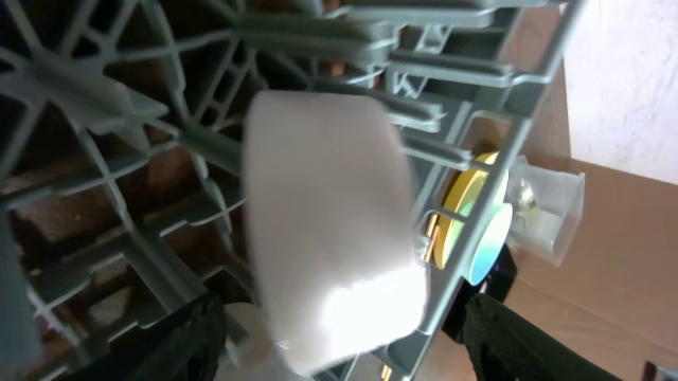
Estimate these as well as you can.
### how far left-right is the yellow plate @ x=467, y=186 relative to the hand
Best guess: 15.3 centimeters right.

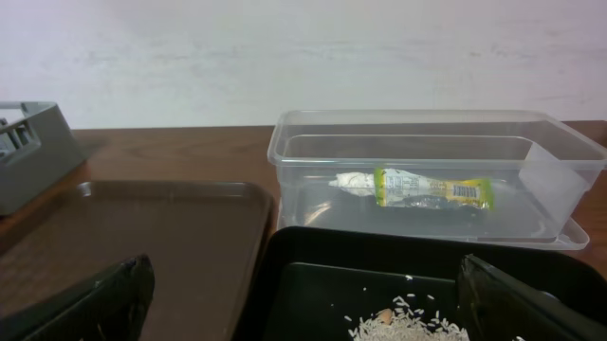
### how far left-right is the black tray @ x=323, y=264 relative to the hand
Best guess: 2.2 centimeters right.

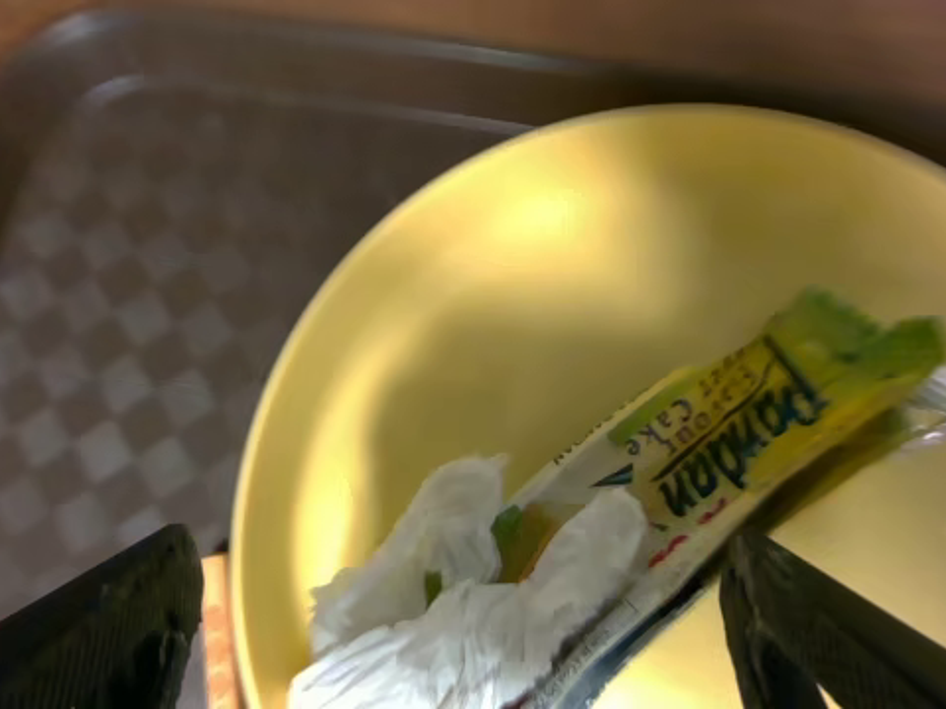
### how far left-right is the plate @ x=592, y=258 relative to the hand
Best guess: 3.2 centimeters right.

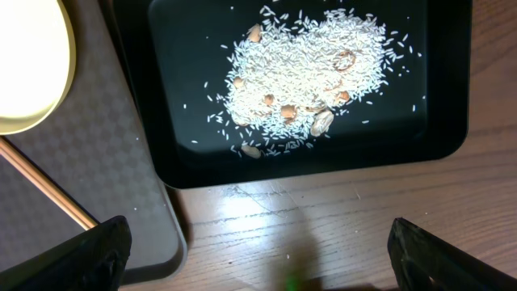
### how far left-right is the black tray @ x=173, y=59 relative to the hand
Best guess: 8.2 centimeters left.

